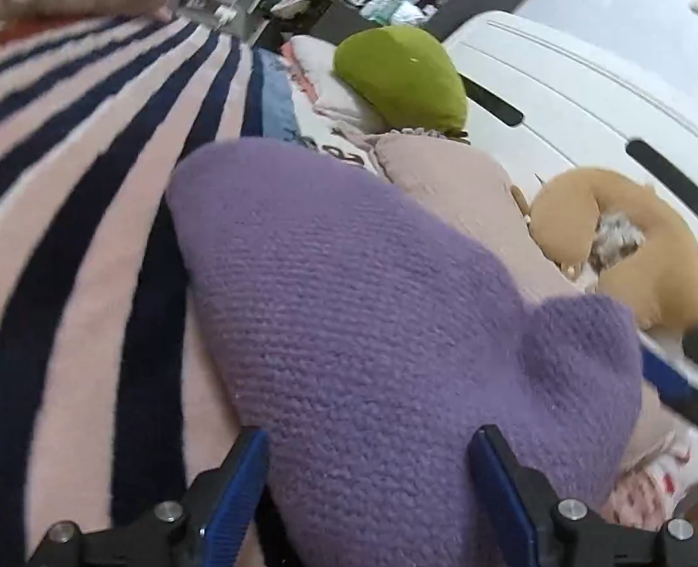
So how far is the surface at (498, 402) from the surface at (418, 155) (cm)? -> 57.0 cm or so.
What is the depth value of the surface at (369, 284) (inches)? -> It's roughly 6.2 in from the lens.
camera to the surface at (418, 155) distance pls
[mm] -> Approximately 637 mm.
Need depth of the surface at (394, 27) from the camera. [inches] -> Depth: 31.2 in.
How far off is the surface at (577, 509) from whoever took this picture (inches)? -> Roughly 2.6 in from the viewpoint.
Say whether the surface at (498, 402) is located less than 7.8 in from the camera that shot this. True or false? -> True.
